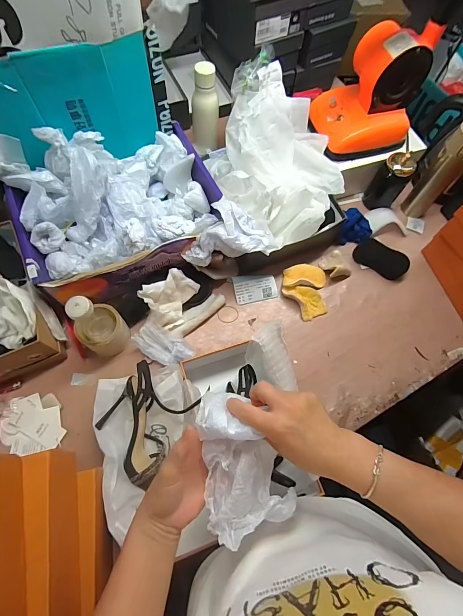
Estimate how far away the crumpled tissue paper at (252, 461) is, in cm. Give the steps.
Edges: (208, 392), (275, 522)
Actual size ≈ 17.0 cm
Size in pixels = √((275 − 208)² + (522 − 392)²) = 146 px
Focal length ≈ 310 px
Depth = focal length × actual size / size in pixels = 310 × 17.0 / 146 = 36.1 cm
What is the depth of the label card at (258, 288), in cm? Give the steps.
Edges: (234, 292), (276, 283)
Actual size ≈ 10.1 cm
Size in pixels = √((276 − 234)² + (292 − 283)²) = 43 px
Depth = focal length × actual size / size in pixels = 310 × 10.1 / 43 = 72.8 cm
